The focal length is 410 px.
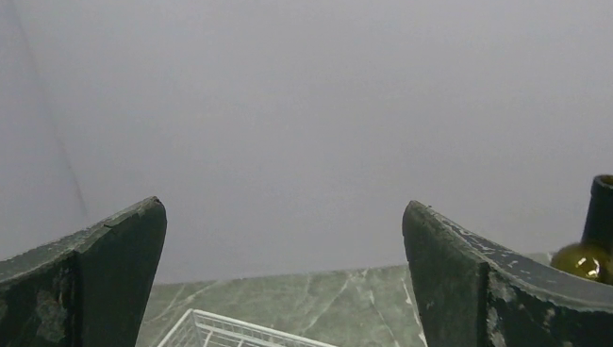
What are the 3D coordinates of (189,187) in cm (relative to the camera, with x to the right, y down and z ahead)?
(-19.9, 2.3, 68.8)

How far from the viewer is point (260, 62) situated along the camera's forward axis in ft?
1.99

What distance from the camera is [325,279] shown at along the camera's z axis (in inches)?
28.63

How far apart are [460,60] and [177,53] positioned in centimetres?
42.6

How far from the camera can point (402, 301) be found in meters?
0.67

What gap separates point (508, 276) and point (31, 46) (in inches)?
28.05

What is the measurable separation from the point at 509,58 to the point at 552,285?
626 millimetres

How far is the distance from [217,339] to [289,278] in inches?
10.97

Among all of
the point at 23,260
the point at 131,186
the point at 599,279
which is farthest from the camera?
the point at 131,186

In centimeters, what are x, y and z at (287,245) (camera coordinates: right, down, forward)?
(-3.5, 12.9, 73.4)

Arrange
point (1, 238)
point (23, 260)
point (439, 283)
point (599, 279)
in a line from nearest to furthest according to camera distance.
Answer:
point (23, 260)
point (439, 283)
point (599, 279)
point (1, 238)

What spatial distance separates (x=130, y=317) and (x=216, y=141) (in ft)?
1.82

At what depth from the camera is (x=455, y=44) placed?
1.971 feet

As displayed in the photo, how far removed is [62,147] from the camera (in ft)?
2.14

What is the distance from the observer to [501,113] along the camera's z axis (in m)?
0.65

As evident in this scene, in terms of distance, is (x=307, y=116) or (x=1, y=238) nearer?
(x=1, y=238)

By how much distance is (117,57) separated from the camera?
599 millimetres

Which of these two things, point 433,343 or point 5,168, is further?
point 5,168

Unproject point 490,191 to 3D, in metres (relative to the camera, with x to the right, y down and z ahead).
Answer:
(0.314, 0.031, 0.699)

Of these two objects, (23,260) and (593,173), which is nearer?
(23,260)

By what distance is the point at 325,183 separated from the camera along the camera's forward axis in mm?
688

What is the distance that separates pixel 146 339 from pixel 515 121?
2.216 feet

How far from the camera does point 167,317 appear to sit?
0.68m
